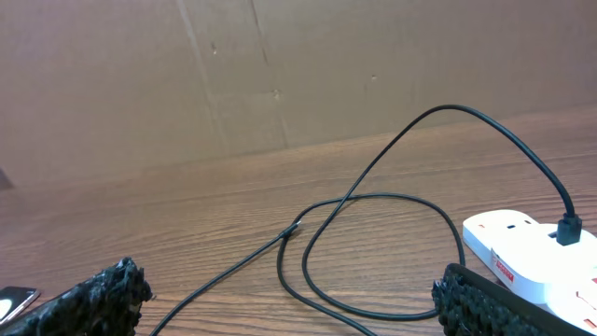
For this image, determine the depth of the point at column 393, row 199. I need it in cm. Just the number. 41
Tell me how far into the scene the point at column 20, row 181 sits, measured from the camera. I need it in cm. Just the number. 84
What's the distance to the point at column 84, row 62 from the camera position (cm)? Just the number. 65
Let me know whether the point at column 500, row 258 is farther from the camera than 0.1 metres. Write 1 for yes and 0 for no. 1
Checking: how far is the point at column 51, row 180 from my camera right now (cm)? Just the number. 82
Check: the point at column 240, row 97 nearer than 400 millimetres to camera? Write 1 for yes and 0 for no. 0
